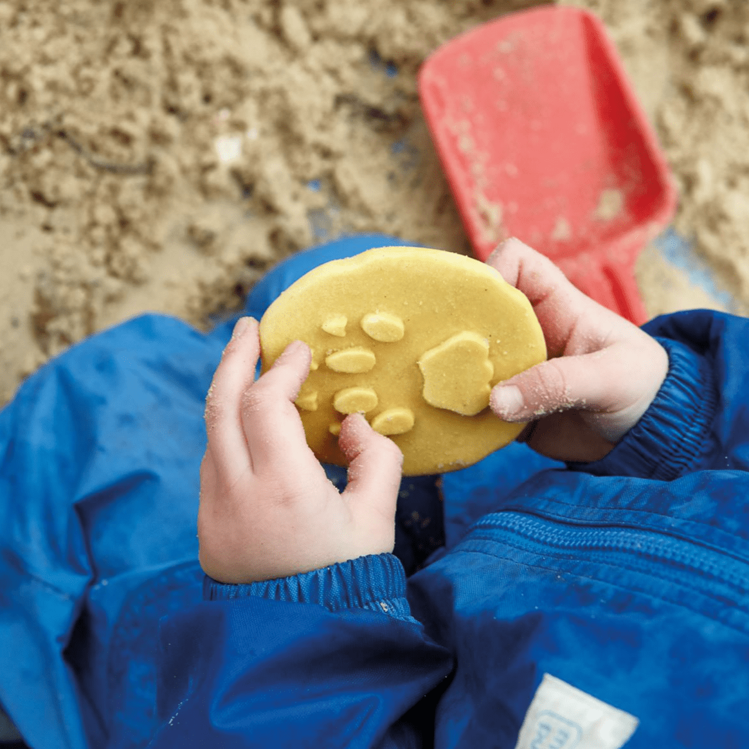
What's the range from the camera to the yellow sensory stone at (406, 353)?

Approx. 35.5 cm.

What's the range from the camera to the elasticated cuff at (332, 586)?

Approx. 32.9 cm.

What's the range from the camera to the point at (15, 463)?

Approx. 44.4 cm.

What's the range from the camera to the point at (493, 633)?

Approx. 33.6 cm.

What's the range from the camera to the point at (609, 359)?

Approx. 36.4 cm.

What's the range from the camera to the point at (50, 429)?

Approx. 45.1 cm.

